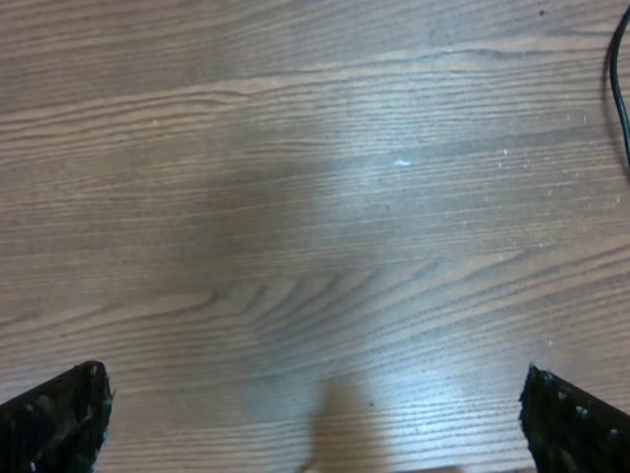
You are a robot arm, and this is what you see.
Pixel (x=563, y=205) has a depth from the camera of 0.333m.
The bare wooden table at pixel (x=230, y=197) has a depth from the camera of 0.341m.
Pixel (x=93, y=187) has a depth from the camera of 0.343m.
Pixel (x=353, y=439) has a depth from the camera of 0.368m.
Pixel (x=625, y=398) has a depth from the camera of 0.355m.
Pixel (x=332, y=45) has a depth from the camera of 0.322m.
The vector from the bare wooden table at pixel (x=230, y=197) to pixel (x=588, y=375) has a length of 0.333m.
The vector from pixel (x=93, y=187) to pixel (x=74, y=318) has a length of 0.113m.
